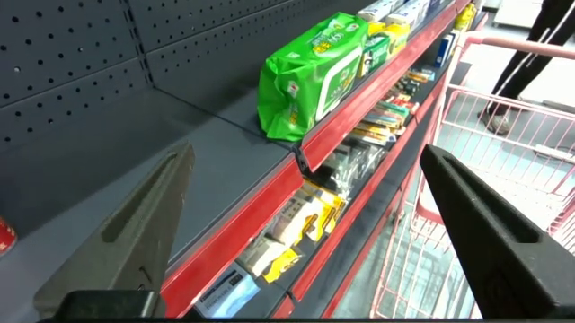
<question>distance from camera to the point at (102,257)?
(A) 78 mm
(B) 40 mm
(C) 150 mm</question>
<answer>A</answer>
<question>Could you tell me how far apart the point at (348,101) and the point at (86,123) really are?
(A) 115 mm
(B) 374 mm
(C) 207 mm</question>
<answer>B</answer>
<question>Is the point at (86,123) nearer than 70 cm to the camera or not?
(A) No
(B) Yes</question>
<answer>B</answer>
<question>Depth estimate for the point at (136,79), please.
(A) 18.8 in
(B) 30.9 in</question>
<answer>A</answer>
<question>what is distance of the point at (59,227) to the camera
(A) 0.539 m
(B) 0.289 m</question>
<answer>B</answer>
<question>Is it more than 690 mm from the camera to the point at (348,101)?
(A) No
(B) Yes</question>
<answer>A</answer>
